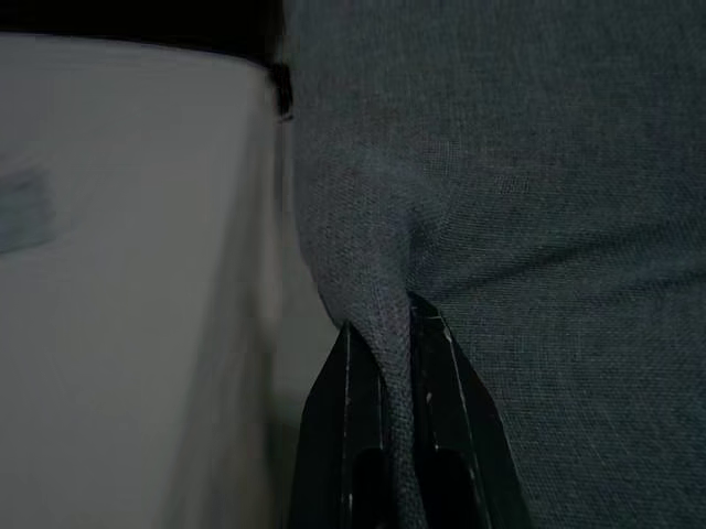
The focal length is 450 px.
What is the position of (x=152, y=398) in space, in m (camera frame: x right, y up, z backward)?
(-0.169, -0.115, -0.379)

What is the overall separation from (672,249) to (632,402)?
0.05 metres

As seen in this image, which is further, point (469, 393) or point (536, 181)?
point (536, 181)

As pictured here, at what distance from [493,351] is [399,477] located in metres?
0.05

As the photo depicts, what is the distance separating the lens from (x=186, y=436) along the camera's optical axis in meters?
0.37

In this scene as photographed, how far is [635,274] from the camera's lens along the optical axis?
11.6cm

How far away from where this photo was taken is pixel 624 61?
12.5 cm

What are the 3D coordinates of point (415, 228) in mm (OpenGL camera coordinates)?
(15, 8, -110)

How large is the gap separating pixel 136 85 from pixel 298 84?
2.749 feet

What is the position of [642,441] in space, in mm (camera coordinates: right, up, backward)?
(60, -37, -93)

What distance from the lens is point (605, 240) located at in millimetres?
118

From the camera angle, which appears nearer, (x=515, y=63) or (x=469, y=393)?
(x=469, y=393)

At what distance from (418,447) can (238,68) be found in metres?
0.91

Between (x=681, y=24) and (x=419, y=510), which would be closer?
(x=419, y=510)

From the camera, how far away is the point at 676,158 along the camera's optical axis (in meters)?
0.12

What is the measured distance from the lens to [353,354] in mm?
80

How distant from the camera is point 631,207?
0.12 meters

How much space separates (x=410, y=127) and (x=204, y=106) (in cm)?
77.9

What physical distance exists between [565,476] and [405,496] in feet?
0.13

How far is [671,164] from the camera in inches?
4.80

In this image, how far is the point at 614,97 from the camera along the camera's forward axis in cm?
12.5
